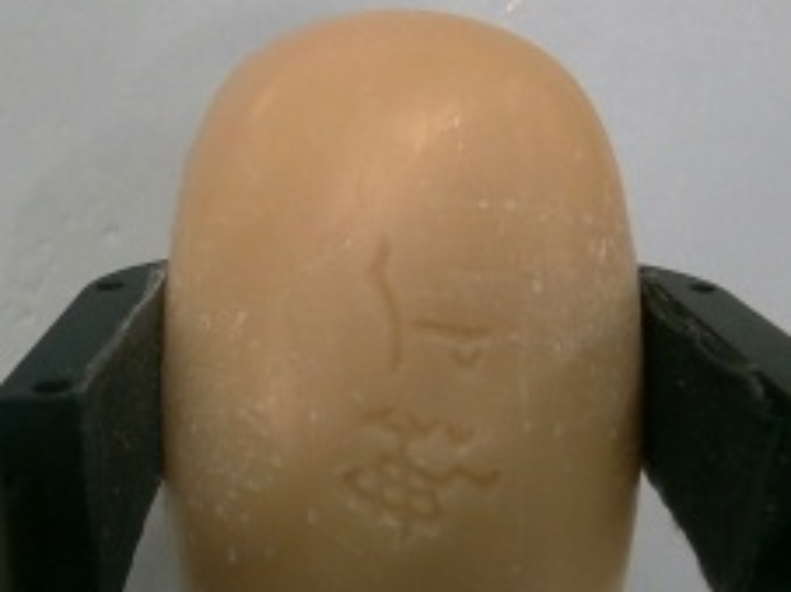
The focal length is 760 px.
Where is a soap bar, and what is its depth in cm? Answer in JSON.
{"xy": [404, 292], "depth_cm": 7.6}
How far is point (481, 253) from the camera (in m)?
0.077
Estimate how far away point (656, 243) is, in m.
0.141
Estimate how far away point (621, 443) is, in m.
0.086
